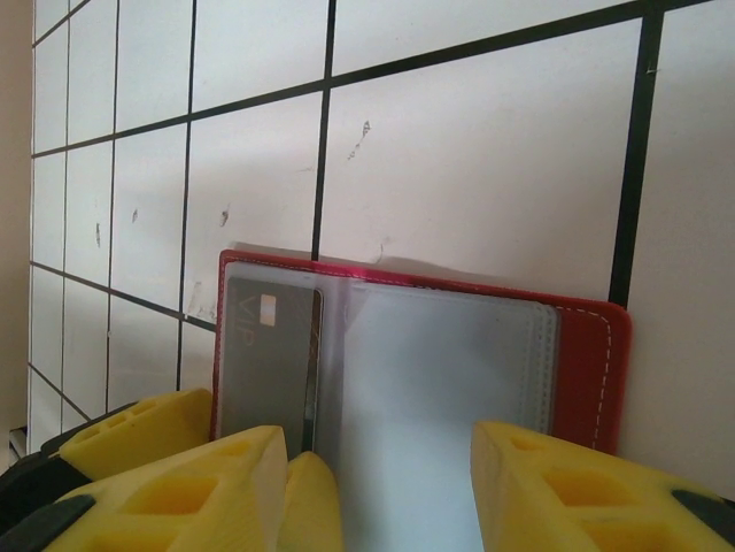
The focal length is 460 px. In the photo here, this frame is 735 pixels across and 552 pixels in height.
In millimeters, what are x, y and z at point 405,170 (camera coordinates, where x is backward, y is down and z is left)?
(-137, -33, -12)

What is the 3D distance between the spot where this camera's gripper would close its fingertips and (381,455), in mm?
48

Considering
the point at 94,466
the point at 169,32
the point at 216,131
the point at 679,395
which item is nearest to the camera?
the point at 679,395

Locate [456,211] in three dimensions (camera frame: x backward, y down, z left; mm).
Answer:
(-126, -19, -25)

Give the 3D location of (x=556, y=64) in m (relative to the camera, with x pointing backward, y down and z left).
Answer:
(-0.107, -0.051, -0.045)

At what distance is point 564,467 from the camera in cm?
7.0

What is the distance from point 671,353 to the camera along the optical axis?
0.093 meters

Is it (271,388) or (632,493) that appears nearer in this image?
(632,493)

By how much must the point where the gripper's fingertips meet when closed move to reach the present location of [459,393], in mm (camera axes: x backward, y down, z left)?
(-27, -5, -23)

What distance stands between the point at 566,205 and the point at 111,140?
0.961 ft

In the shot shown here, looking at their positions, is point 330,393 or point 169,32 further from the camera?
point 169,32

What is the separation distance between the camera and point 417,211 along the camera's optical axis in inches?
5.31

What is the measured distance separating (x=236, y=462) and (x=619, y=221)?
0.301 feet

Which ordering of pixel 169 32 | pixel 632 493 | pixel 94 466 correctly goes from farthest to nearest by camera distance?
1. pixel 169 32
2. pixel 94 466
3. pixel 632 493

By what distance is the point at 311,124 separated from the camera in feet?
0.540

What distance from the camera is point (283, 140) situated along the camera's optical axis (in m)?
0.176

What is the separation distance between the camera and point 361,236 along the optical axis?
0.150m

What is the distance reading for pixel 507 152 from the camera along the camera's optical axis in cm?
11.6

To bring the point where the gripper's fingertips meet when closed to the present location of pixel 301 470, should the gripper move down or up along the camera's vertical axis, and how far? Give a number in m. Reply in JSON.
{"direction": "down", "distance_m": 0.020}

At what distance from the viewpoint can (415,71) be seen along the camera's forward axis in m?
0.134

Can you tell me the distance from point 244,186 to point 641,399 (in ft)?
0.530

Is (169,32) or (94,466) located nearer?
(94,466)

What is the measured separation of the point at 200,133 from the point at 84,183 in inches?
6.66

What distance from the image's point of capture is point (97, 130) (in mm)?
310

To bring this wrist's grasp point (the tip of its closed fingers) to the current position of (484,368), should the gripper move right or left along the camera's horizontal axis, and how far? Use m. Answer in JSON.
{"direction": "right", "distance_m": 0.028}

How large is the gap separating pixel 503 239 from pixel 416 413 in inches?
2.12

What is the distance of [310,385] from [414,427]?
4.2cm
